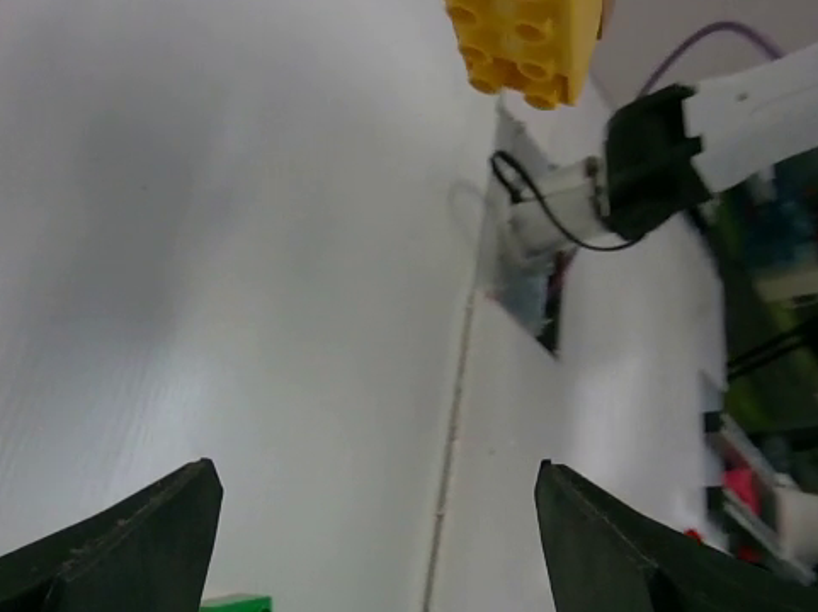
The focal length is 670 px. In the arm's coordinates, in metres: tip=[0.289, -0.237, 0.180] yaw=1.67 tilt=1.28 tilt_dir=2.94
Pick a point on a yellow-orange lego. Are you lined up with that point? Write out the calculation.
Yellow-orange lego: at (528, 39)
Going straight down, the gripper lands at: (85, 531)
Error right in the picture ≈ 0.008 m
Error up in the picture ≈ 0.097 m
Picture right, in the arm's axes = (cos(yaw), sin(yaw)) = (cos(1.67), sin(1.67)) = (-0.099, 0.995)
Picture up, in the arm's axes = (-sin(yaw), cos(yaw)) = (-0.995, -0.099)
Move = error right × picture right + error up × picture up = 0.008 × (-0.099, 0.995) + 0.097 × (-0.995, -0.099) = (-0.097, -0.002) m
New position = tip + move = (0.289, -0.237) + (-0.097, -0.002) = (0.192, -0.239) m
Distance to move = √((-0.097)² + (-0.002)²) = 0.097 m
Lined up (within 0.02 m)? 0.097 ≥ 0.02, so no
